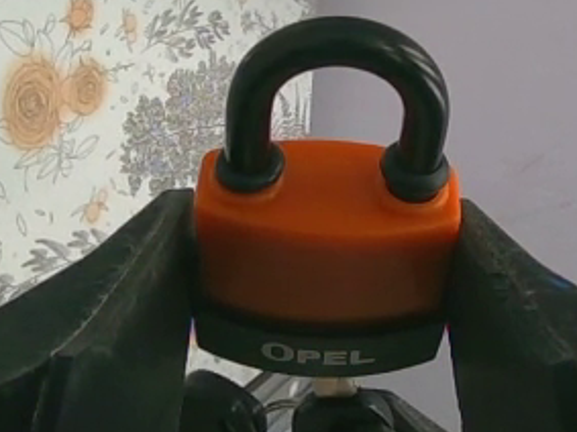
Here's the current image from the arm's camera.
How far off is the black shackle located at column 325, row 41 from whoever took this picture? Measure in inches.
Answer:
Somewhere near 4.3 in.
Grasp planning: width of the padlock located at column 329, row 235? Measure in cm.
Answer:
I'd put it at 4.2 cm.
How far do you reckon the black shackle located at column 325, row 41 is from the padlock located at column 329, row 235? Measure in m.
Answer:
0.032 m or so.
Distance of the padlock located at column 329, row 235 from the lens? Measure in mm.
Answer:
The camera is 125 mm from the padlock located at column 329, row 235.
